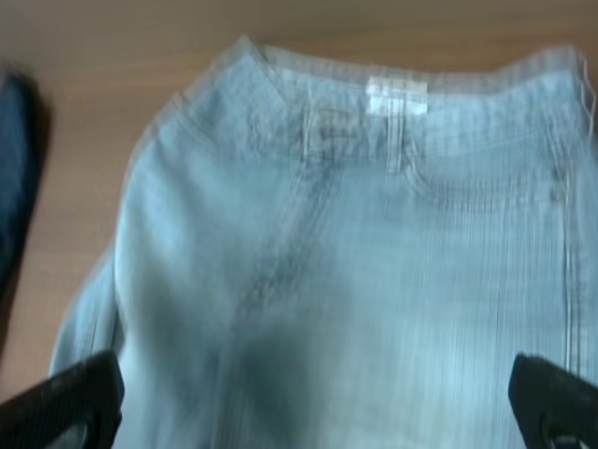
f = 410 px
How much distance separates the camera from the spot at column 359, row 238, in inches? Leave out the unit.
12.5
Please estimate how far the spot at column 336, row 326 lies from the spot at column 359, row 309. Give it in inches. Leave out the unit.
0.8
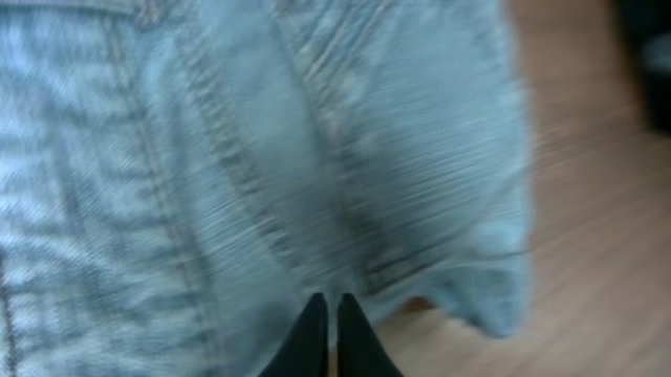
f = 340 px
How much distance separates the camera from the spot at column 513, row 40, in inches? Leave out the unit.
11.6
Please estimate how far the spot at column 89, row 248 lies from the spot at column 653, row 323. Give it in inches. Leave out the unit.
20.6
